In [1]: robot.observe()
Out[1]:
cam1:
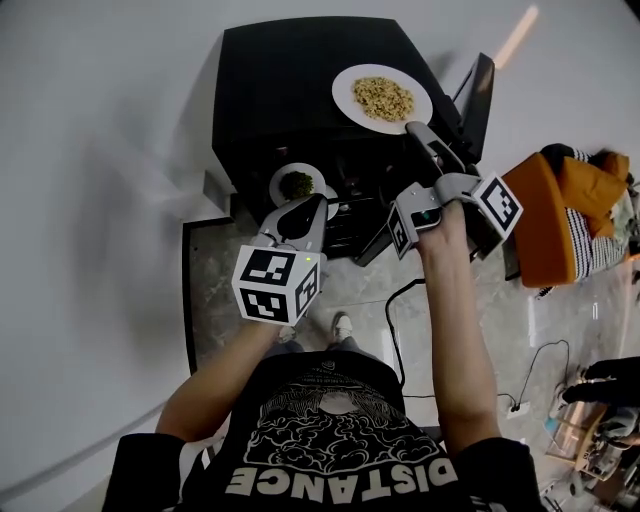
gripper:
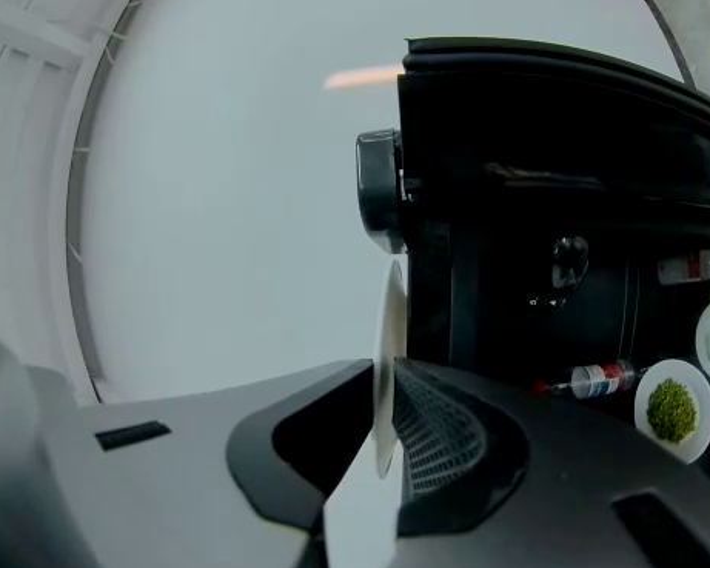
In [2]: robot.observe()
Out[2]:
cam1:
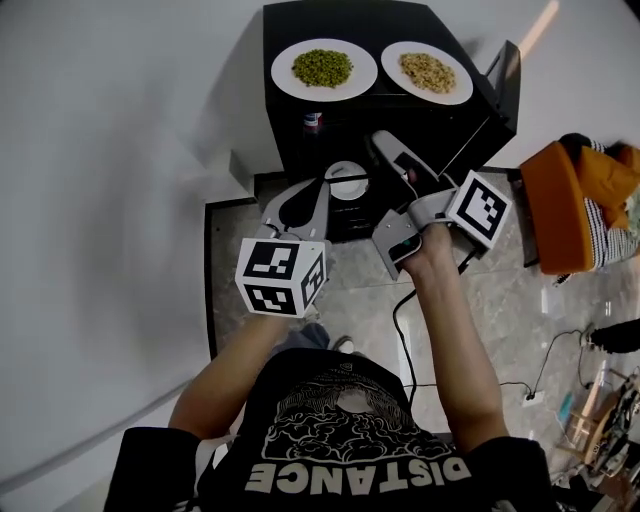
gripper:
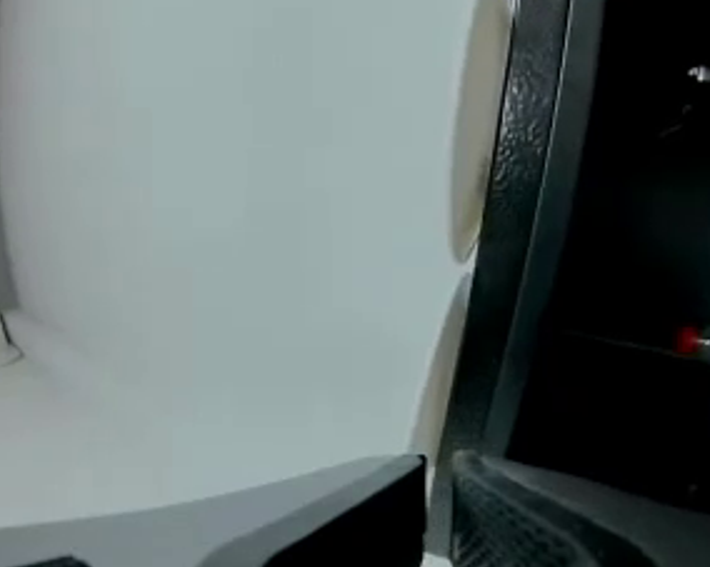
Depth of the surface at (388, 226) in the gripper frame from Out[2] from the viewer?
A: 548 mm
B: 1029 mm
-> A
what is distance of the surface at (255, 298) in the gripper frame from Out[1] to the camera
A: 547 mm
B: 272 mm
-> A
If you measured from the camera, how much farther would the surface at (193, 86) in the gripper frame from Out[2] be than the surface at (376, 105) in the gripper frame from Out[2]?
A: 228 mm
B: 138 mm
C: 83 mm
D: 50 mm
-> B
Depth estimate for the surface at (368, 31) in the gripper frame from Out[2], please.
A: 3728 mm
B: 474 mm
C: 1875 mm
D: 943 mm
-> B
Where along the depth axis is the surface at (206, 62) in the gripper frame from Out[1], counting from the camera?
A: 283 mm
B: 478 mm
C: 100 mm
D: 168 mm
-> B
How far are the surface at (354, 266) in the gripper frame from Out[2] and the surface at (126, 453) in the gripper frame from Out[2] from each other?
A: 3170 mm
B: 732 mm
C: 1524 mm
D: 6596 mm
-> B
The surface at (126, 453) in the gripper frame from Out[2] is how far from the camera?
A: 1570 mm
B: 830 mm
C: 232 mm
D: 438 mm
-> B
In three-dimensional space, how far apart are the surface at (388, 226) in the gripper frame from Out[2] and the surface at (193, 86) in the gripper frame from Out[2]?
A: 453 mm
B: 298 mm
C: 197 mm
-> A
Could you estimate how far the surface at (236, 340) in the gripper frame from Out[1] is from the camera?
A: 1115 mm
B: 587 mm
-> B
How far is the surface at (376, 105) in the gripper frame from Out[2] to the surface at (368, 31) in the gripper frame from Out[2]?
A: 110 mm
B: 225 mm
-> A
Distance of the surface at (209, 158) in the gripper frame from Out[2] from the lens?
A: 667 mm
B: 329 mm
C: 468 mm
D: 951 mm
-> A
